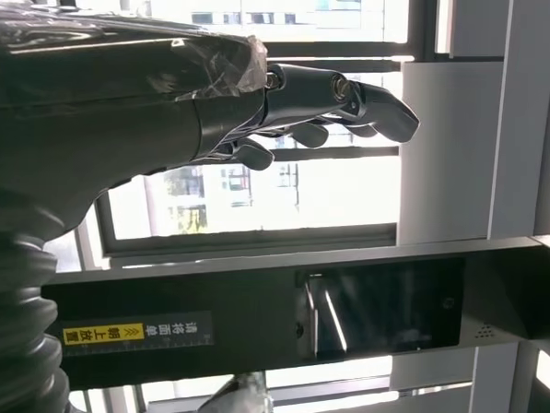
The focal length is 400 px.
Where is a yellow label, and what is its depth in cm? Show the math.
Position in the image: (115, 332)
Edges: (63, 336), (143, 331)
Apparent size = √((143 − 63)² + (336 − 331)²) = 80 px
Real size ≈ 9.9 cm
Distance = focal length × real size ÷ apparent size = 400 × 9.9 ÷ 80 = 49.5 cm
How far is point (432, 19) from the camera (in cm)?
267.6
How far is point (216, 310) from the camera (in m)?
0.509
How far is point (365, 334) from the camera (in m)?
0.541
